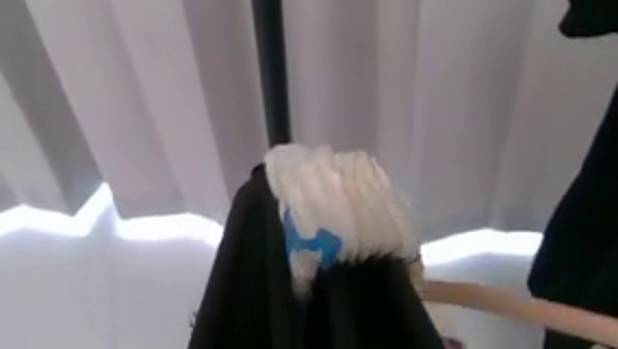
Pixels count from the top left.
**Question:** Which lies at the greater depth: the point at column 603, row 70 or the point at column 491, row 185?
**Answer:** My answer is the point at column 491, row 185.

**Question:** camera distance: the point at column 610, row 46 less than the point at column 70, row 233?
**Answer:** yep

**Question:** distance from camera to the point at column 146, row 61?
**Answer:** Close to 110.5 cm.

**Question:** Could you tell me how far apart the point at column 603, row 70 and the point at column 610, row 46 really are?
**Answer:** Best guess: 4.8 cm.

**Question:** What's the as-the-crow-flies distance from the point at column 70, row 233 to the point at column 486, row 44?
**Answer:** My estimate is 88.2 cm.

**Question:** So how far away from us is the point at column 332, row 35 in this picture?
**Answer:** The point at column 332, row 35 sits about 109.6 cm away.

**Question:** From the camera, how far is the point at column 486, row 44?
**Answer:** Around 105.4 cm.

